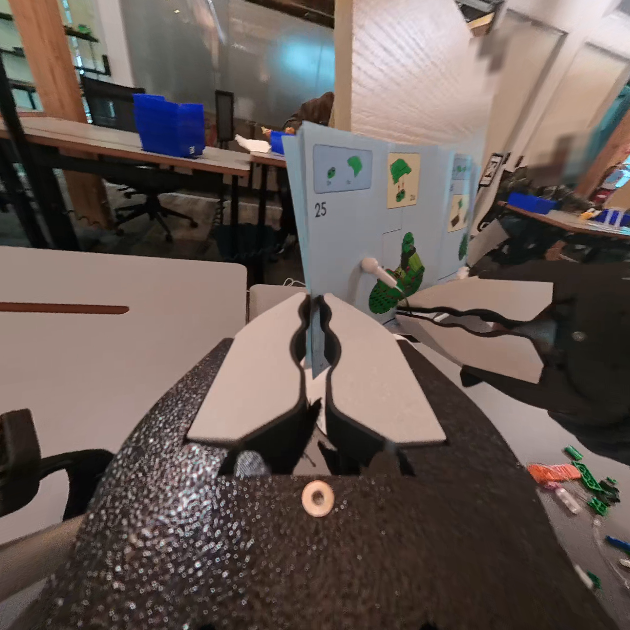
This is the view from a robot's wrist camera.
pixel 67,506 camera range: 16.6 cm.
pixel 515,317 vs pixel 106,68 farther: Pixel 106,68.
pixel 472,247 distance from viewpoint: 271.6 cm.
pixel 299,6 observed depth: 265.1 cm.
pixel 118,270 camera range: 42.7 cm.
